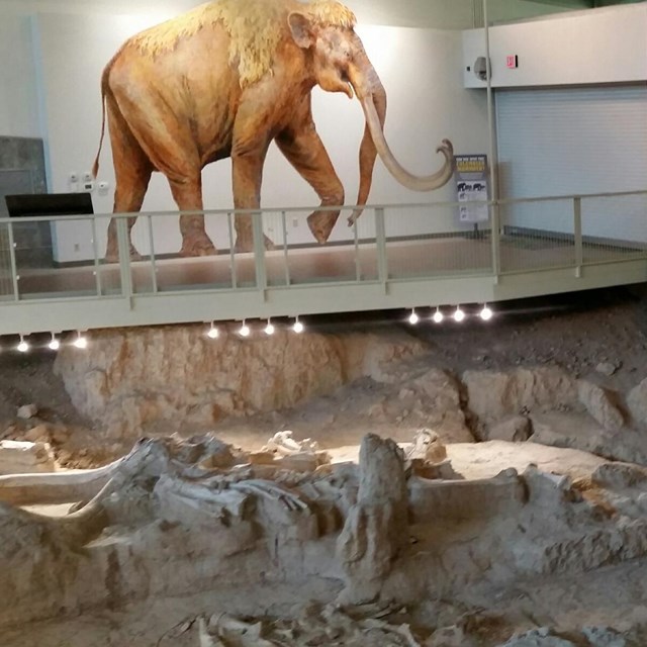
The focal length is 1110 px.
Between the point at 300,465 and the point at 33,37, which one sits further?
the point at 33,37

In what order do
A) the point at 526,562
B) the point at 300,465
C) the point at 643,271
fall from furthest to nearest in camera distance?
the point at 643,271
the point at 300,465
the point at 526,562

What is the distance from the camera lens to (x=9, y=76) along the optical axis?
17.4m

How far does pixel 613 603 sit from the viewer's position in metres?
11.4

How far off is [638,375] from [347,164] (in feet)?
19.6

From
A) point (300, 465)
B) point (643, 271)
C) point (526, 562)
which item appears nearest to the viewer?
point (526, 562)

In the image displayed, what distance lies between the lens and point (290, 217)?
1572 cm

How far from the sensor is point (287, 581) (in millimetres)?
11742

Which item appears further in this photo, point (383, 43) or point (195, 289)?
point (383, 43)

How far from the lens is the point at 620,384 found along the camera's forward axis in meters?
16.9

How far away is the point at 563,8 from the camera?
2158 centimetres

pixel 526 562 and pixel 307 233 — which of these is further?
pixel 307 233

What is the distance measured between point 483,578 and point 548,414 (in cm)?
563

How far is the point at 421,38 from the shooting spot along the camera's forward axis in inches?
768

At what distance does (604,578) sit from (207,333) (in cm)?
760

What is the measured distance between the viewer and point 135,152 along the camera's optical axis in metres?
17.5

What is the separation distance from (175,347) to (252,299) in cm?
204

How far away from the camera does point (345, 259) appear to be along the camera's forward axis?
16.1 metres

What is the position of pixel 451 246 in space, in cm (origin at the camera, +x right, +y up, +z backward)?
(183, 110, -1591)

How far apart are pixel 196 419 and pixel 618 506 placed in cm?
677

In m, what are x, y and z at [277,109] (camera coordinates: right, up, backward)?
(-0.71, 3.31, -17.27)

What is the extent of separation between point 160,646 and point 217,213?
21.3 ft

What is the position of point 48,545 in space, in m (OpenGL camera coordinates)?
(-2.79, -2.25, -11.30)
